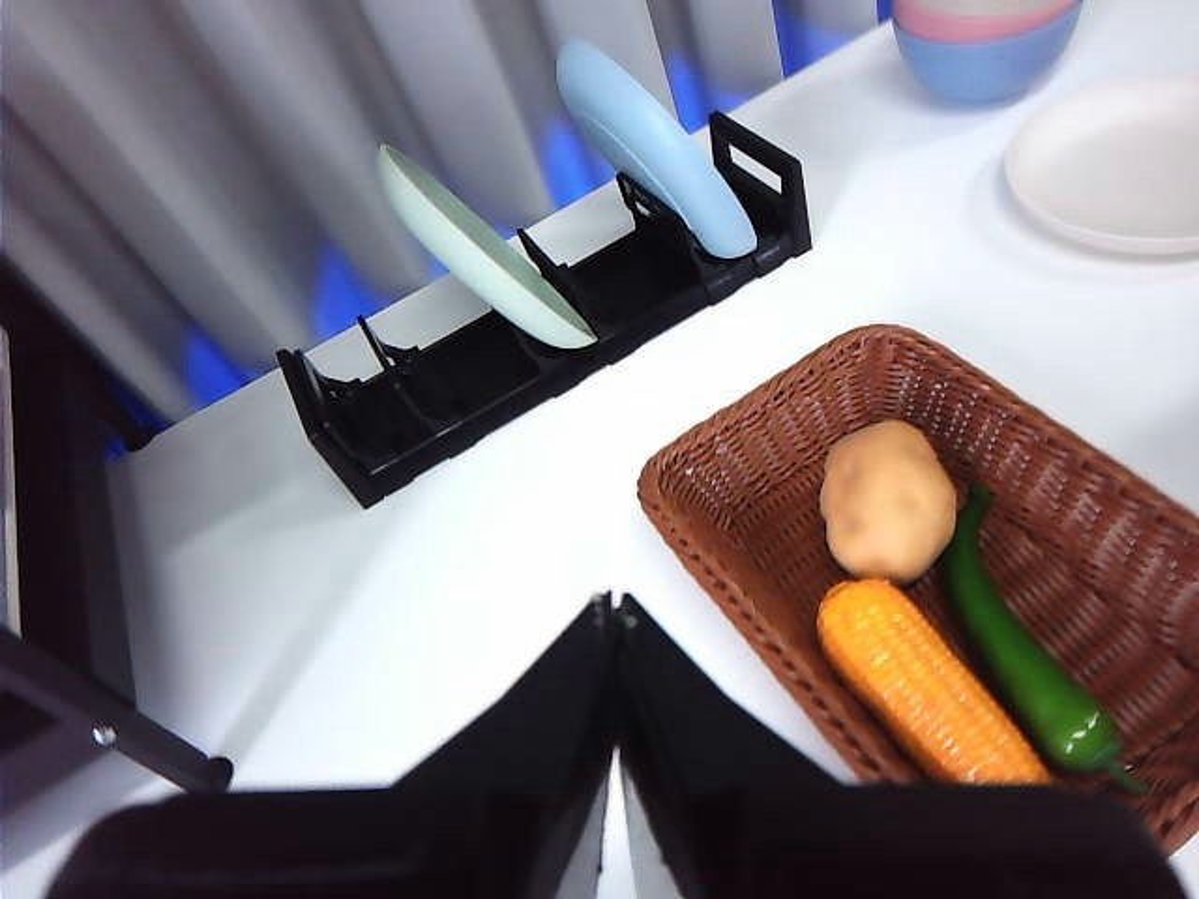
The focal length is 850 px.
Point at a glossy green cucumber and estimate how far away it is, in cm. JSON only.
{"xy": [1020, 656], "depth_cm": 39.0}
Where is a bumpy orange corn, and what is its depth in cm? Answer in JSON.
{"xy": [926, 682], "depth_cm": 37.8}
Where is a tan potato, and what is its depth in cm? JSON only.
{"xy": [888, 499], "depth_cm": 42.7}
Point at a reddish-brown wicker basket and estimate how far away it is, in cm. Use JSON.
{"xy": [1106, 544], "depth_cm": 42.3}
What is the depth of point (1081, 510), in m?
0.43
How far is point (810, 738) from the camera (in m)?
0.44
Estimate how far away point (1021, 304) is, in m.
0.59
